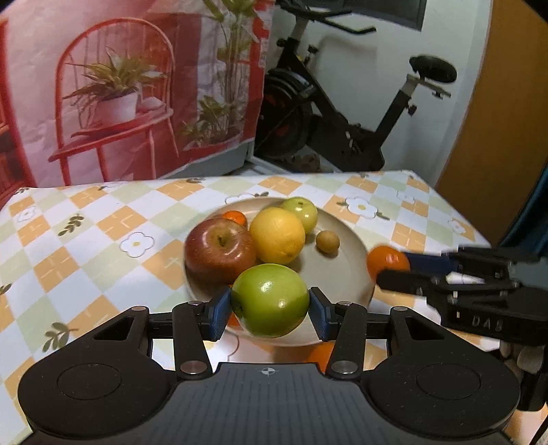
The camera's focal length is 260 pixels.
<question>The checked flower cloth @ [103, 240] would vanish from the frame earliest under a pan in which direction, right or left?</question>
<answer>right</answer>
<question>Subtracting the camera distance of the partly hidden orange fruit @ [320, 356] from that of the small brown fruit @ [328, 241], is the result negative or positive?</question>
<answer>positive</answer>
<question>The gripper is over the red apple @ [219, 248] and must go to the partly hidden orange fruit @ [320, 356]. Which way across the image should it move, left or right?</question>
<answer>right</answer>
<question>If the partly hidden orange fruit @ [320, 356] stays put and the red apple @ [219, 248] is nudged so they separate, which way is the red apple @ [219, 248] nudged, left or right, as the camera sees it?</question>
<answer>left</answer>
